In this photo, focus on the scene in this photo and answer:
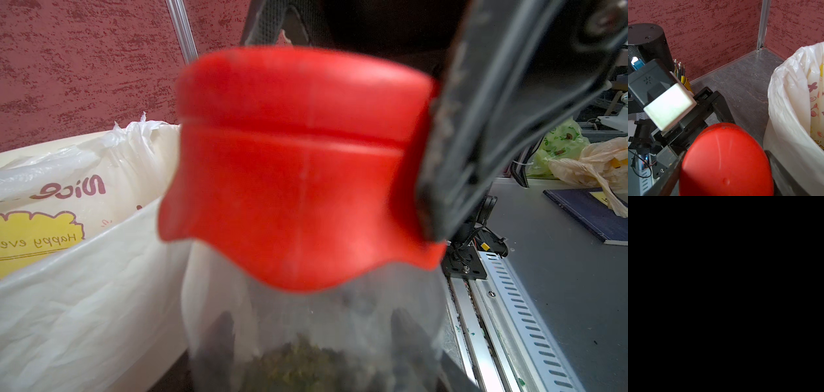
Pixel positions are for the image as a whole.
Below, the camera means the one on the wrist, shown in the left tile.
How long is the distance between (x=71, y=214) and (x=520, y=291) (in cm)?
67.4

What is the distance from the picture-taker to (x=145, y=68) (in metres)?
0.593

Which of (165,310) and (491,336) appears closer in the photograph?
(165,310)

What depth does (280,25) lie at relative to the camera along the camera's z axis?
89 millimetres

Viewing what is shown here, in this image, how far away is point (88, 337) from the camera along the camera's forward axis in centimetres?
10.8

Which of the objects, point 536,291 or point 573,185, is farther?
point 573,185

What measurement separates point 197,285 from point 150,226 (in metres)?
0.081

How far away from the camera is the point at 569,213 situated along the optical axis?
1.747 ft

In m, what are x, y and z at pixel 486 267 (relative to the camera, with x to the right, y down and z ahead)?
(0.345, 0.134, 0.434)

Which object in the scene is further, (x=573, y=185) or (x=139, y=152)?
(x=573, y=185)

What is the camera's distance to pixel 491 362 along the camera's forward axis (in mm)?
310

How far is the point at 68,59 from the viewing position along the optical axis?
439mm

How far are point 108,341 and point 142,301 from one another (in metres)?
0.021

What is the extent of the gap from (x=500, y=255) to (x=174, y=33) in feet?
3.351

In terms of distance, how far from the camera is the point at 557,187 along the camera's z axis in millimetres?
622

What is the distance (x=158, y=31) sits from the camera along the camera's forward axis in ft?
2.046

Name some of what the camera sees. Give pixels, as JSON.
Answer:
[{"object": "red cap", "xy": [299, 170]}]

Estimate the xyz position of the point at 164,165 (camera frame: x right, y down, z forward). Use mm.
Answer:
(-188, -36, 282)
